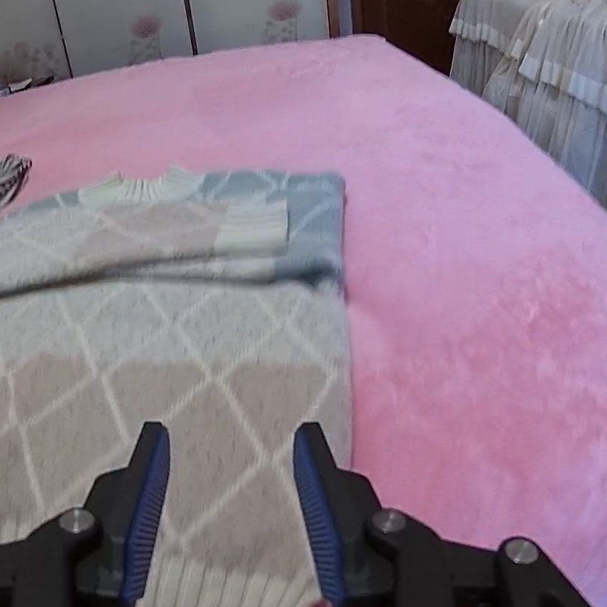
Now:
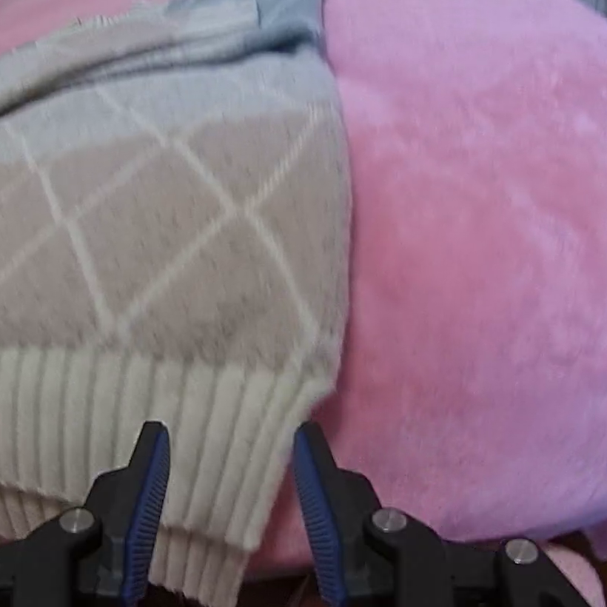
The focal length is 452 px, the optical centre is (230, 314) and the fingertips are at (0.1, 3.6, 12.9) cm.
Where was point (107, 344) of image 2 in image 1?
[172, 551]
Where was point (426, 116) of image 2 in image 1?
[416, 361]
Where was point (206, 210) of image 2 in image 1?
[244, 456]
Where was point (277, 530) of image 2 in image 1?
out of view
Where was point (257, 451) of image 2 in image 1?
out of view
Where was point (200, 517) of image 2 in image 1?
out of view
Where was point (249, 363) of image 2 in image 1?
[270, 573]
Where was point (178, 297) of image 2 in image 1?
[224, 526]
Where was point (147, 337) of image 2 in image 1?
[202, 551]
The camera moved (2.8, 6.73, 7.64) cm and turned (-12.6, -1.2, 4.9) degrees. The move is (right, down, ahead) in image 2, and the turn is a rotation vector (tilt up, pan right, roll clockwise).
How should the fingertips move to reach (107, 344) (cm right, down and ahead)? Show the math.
In image 1: (172, 551)
Lens distortion: too large to triangulate
Depth ≈ 16.2 cm
Right of the camera = (x - centre x) · depth / focal length = (107 - 230) · 16.2 / 452 = -4.4 cm
Down from the camera = (y - centre y) · depth / focal length = (344 - 314) · 16.2 / 452 = 1.1 cm
From the fingertips = (right, down, depth) - fingertips = (-4.4, 1.1, 16.2) - (0.1, 3.6, 12.9) = (-4.5, -2.5, 3.3) cm
Is that point where the fingertips would close? no
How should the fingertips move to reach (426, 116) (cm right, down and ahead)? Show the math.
In image 1: (416, 361)
Lens distortion: too large to triangulate
Depth ≈ 21.3 cm
Right of the camera ≈ 10.7 cm
Down from the camera ≈ -10.8 cm
From the fingertips = (right, down, depth) - fingertips = (10.7, -10.8, 21.3) - (0.1, 3.6, 12.9) = (10.6, -14.4, 8.4) cm
Is that point where the fingertips would close? no
